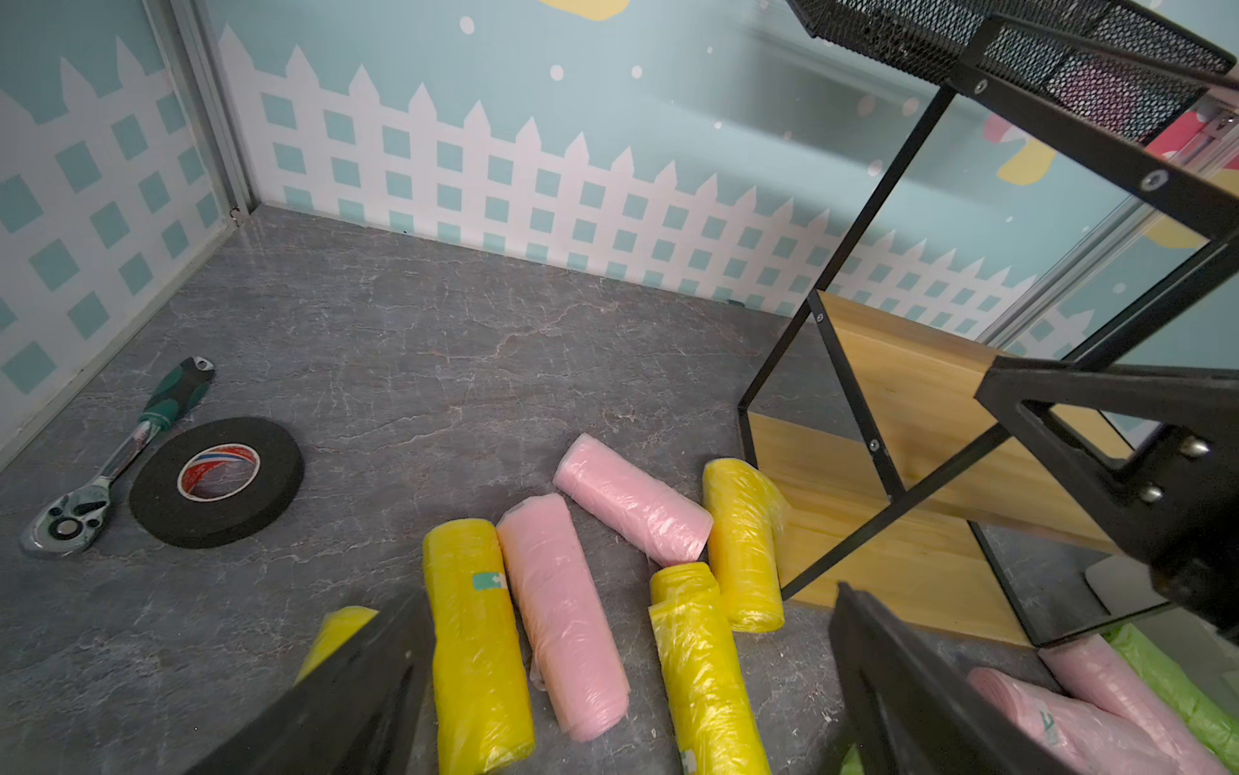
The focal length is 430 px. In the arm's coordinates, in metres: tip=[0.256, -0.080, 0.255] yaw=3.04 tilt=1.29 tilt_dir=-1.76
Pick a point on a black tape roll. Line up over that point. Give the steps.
Black tape roll: at (191, 515)
Where the gripper would land: (514, 772)
Error right in the picture ≈ -0.228 m
Error up in the picture ≈ 0.111 m
Picture right, in the arm's axes = (cos(yaw), sin(yaw)) = (cos(3.04), sin(3.04)) = (-0.995, 0.101)
Picture up, in the arm's axes = (-sin(yaw), cos(yaw)) = (-0.101, -0.995)
Move = error right × picture right + error up × picture up = -0.228 × (-0.995, 0.101) + 0.111 × (-0.101, -0.995) = (0.216, -0.133) m
New position = tip + move = (0.256, -0.080) + (0.216, -0.133) = (0.472, -0.213) m
Distance to move = √(0.216² + (-0.133)²) = 0.254 m
Already lined up (within 0.02 m)? 0.254 ≥ 0.02, so no
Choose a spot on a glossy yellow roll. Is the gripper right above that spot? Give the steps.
Glossy yellow roll: at (746, 504)
Where the gripper would land: (514, 772)
Error right in the picture ≈ 0.163 m
Error up in the picture ≈ 0.162 m
Picture right, in the arm's axes = (cos(yaw), sin(yaw)) = (cos(3.04), sin(3.04)) = (-0.995, 0.101)
Picture up, in the arm's axes = (-sin(yaw), cos(yaw)) = (-0.101, -0.995)
Move = error right × picture right + error up × picture up = 0.163 × (-0.995, 0.101) + 0.162 × (-0.101, -0.995) = (-0.179, -0.145) m
New position = tip + move = (0.256, -0.080) + (-0.179, -0.145) = (0.077, -0.225) m
Distance to move = √((-0.179)² + (-0.145)²) = 0.230 m
Lined up (within 0.02 m)? 0.230 ≥ 0.02, so no
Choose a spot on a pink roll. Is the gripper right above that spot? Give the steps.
Pink roll: at (643, 509)
Where the gripper would land: (514, 772)
Error right in the picture ≈ 0.073 m
Error up in the picture ≈ 0.150 m
Picture right, in the arm's axes = (cos(yaw), sin(yaw)) = (cos(3.04), sin(3.04)) = (-0.995, 0.101)
Picture up, in the arm's axes = (-sin(yaw), cos(yaw)) = (-0.101, -0.995)
Move = error right × picture right + error up × picture up = 0.073 × (-0.995, 0.101) + 0.150 × (-0.101, -0.995) = (-0.088, -0.142) m
New position = tip + move = (0.256, -0.080) + (-0.088, -0.142) = (0.168, -0.222) m
Distance to move = √((-0.088)² + (-0.142)²) = 0.167 m
Lined up (within 0.02 m)? 0.167 ≥ 0.02, so no
